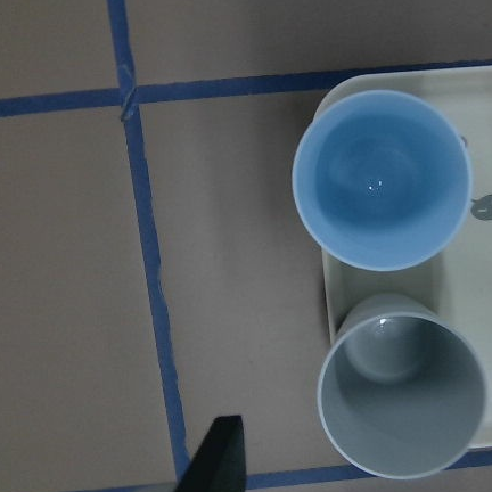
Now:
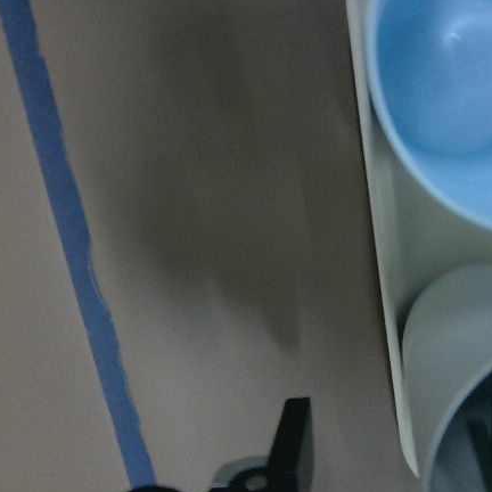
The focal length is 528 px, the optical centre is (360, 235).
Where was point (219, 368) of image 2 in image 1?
[226, 347]
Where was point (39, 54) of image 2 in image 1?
[143, 157]
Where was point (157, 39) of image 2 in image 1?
[208, 152]
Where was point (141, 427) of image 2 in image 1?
[176, 381]
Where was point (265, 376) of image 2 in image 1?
[254, 354]
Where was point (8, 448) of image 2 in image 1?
[95, 386]
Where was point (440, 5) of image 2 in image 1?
[367, 140]
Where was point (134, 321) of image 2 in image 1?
[179, 313]
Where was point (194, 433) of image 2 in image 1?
[207, 388]
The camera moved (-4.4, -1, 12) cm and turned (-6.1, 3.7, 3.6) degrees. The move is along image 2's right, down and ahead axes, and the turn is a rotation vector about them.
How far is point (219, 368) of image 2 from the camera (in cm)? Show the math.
Same point in image 1: (226, 347)
Lens distortion: small
With the camera's turn undone = (226, 347) rotated by (6.1, -3.7, -3.6) degrees = (197, 300)
Disparity in y = 300 − 368 = -68 px
Pixels from centre = 300 − 235 = 65 px
Depth = (focal length × move down − pixels from centre × move ahead) / disparity = (528 × (-1) − 65 × 12) / (-68) = (-528 − 780) / (-68) = -1308 / (-68) = 19.2 cm
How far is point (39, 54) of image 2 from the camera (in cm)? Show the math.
Same point in image 1: (143, 157)
Lens distortion: small
With the camera's turn undone = (143, 157) rotated by (6.1, -3.7, -3.6) degrees = (90, 111)
Disparity in y = 111 − 54 = 57 px
Pixels from centre = 111 − 235 = -124 px
Depth = (focal length × move down − pixels from centre × move ahead) / disparity = (528 × (-1) − (-124) × 12) / 57 = (-528 − (-1488)) / 57 = 960 / 57 = 16.8 cm
